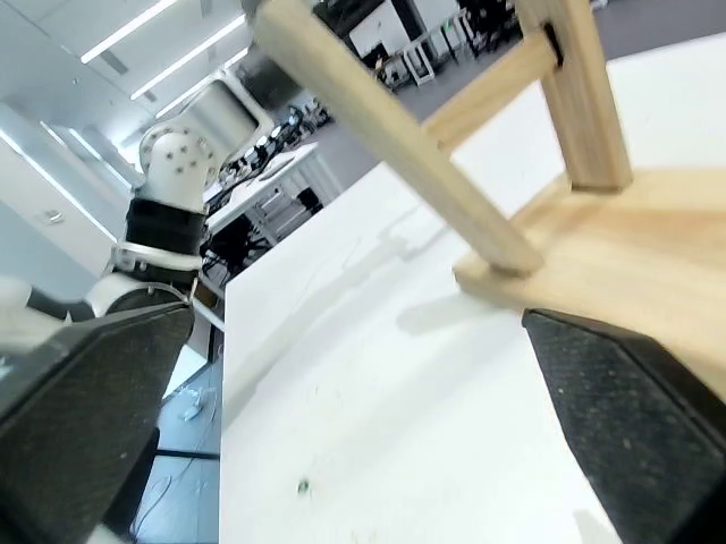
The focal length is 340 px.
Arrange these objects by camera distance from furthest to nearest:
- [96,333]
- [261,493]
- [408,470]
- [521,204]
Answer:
[521,204], [261,493], [408,470], [96,333]

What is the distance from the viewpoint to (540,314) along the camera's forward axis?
89 mm

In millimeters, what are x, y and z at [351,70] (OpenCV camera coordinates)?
(-5, -112, 175)

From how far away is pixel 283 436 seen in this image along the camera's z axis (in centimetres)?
27.5

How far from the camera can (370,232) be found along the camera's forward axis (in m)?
0.494

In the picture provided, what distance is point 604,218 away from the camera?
23.3 centimetres

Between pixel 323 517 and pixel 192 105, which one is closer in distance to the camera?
pixel 323 517

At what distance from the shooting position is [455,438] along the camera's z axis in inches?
7.53

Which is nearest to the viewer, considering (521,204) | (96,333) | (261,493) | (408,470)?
(96,333)

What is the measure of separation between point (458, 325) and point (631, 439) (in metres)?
0.194

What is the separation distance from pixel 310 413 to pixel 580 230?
24.0cm

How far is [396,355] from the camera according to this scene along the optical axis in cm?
26.7

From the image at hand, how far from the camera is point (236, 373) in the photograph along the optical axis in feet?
1.342

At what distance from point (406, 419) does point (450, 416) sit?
0.029 meters

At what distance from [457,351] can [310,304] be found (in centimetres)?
23.7

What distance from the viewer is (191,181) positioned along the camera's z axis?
0.947ft

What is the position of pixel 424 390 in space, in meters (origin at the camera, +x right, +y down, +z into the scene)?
(0.042, 0.066, 0.227)

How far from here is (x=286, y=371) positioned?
1.134 feet

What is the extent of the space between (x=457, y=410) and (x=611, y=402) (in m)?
0.147

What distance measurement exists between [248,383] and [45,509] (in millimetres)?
335

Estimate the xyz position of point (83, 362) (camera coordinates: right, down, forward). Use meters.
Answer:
(-0.049, 0.013, 0.061)

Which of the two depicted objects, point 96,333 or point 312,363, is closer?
point 96,333
